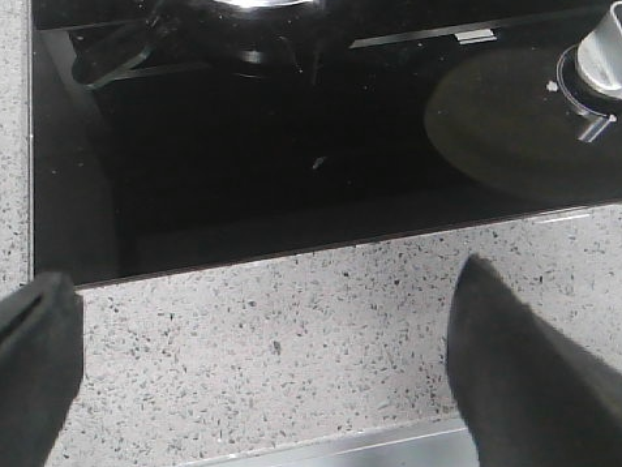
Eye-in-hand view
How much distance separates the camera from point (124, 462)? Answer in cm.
27.7 cm
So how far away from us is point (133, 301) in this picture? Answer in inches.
11.9 in
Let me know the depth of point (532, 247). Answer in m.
0.327 m
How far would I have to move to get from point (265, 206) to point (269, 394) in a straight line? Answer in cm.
9.0 cm
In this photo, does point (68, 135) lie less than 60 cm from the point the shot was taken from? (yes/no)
Yes
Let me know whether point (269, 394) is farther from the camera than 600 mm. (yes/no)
No
